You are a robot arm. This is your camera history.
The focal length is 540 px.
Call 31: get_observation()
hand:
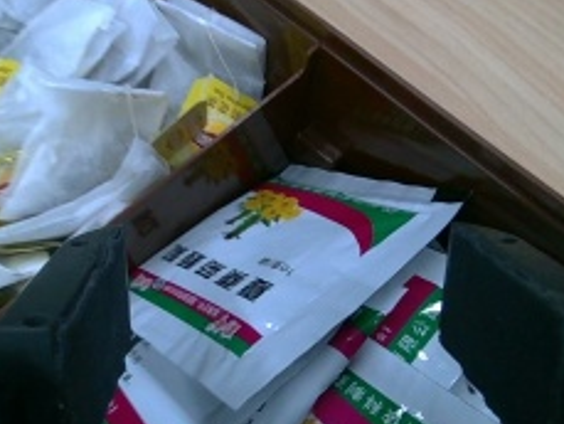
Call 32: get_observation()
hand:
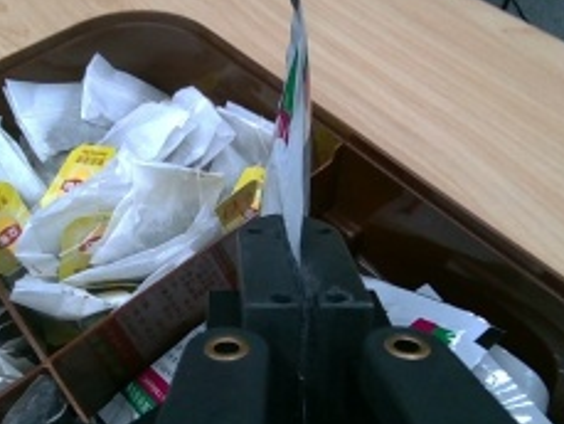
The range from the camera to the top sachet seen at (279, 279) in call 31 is 0.137 m.
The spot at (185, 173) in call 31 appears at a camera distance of 0.141 m.
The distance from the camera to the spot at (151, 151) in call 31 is 0.137 m.
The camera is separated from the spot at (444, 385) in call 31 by 0.122 m.
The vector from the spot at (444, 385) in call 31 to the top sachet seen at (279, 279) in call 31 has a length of 0.045 m.
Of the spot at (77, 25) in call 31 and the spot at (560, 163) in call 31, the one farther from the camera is the spot at (560, 163) in call 31.
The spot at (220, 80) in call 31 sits 0.172 m from the camera.
